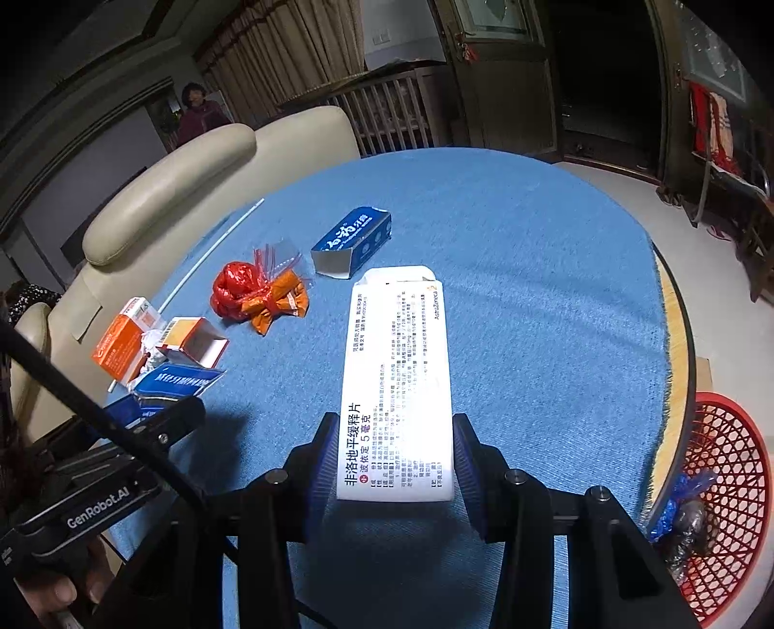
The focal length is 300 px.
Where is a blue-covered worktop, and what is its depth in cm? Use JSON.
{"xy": [532, 252], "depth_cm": 26.9}
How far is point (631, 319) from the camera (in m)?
0.189
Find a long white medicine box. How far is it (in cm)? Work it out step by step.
Location: (397, 387)
Endpoints: (342, 385), (450, 383)
Apparent size = sqrt((450 - 342)^2 + (385 - 383)^2) = 108 px
Physical size ≈ 4.5 cm
Depth = focal length * physical size / apparent size = 300 * 4.5 / 108 = 12.5 cm
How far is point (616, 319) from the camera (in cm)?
19.3
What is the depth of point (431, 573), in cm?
12.8
